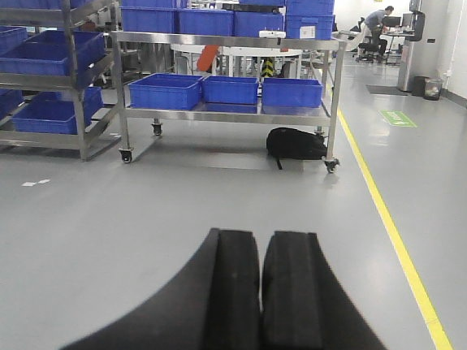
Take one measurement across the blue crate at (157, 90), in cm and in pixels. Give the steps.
Real size ≈ 48.6 cm
Endpoints: (130, 89), (200, 92)
Size in the image = √((200 − 130)² + (92 − 89)²) = 70 px
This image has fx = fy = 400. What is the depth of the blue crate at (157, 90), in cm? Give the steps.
Depth = focal length × real size ÷ size in the image = 400 × 48.6 ÷ 70 = 277.7 cm
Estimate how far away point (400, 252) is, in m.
1.831
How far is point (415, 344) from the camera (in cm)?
132.1
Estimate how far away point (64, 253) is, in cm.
171.7
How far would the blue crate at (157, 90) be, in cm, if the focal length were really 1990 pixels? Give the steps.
Depth = focal length × real size ÷ size in the image = 1990 × 48.6 ÷ 70 = 1381.6 cm
